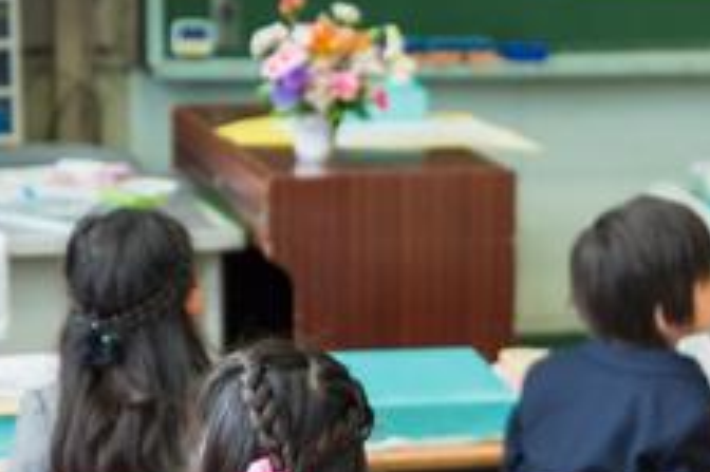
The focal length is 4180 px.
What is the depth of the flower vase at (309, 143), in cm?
834.6
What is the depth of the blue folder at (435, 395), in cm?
659.0
